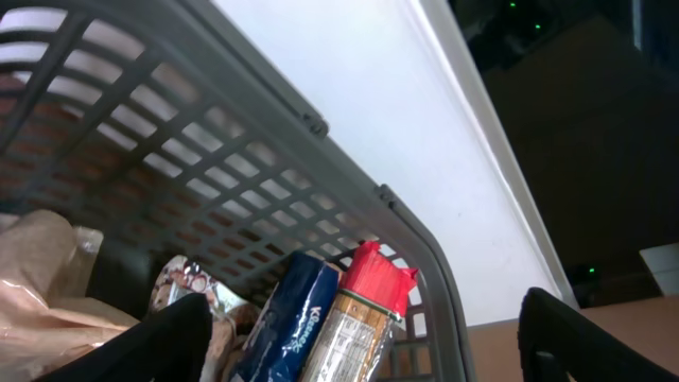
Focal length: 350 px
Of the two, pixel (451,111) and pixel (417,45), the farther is pixel (451,111).
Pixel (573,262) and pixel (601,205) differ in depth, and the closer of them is pixel (601,205).
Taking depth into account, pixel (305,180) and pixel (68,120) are 157 mm apart.
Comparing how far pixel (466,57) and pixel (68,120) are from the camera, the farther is pixel (466,57).
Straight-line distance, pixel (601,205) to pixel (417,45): 463 mm.
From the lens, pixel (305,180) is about 273 mm away.
